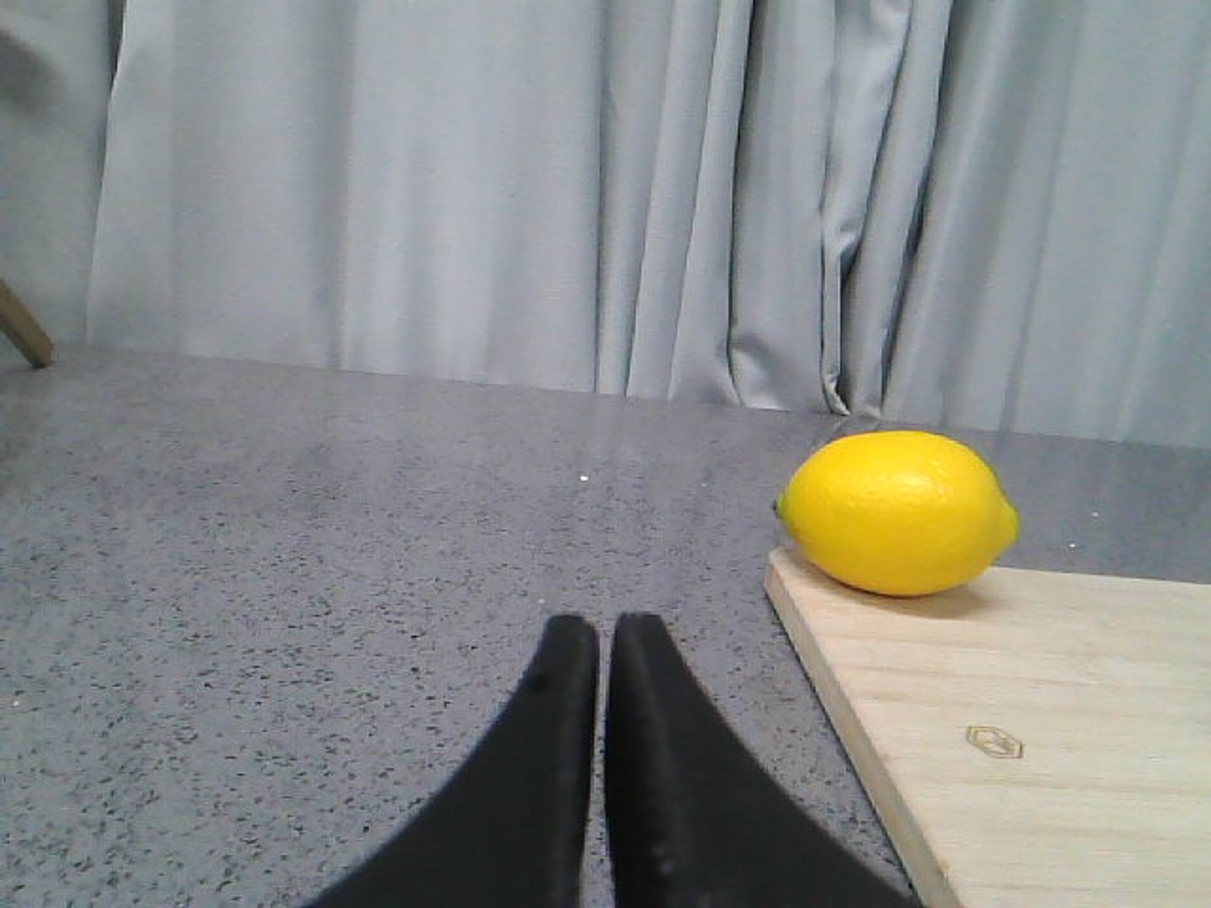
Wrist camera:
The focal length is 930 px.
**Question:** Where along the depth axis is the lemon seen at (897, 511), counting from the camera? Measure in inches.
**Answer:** 13.9in

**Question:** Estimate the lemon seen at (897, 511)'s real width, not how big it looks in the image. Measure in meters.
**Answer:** 0.074m

